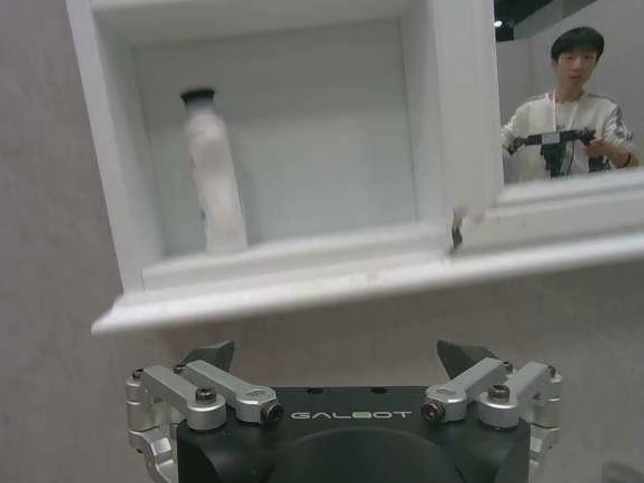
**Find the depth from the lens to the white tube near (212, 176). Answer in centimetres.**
43.8

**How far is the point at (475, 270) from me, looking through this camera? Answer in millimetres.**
415

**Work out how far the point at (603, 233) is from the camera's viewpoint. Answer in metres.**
0.437

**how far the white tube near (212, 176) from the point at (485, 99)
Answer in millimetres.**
270

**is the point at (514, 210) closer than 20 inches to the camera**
yes

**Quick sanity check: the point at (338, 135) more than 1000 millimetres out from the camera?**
no

